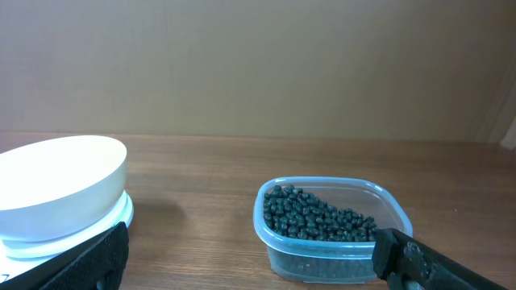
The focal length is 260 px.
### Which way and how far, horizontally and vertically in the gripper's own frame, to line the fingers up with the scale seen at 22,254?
24.9 cm left, then 15.1 cm down

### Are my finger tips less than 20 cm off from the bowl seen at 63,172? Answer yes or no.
No

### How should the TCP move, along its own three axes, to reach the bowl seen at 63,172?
28.0 cm left, then 12.2 cm down, then 25.0 cm forward

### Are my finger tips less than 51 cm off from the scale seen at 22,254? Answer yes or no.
Yes

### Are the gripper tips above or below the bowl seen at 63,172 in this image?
Below

